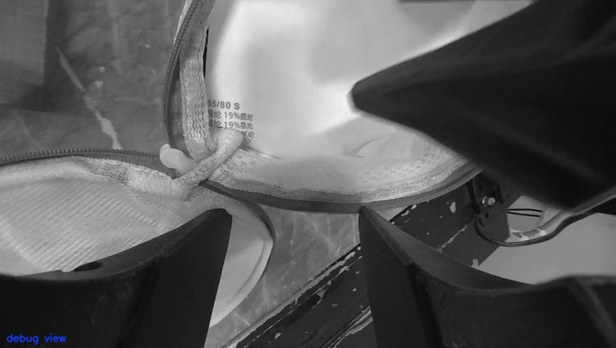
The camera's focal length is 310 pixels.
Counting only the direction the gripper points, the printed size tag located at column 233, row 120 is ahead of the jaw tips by 1.5 centimetres.
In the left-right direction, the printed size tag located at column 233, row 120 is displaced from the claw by 2.3 centimetres to the left.
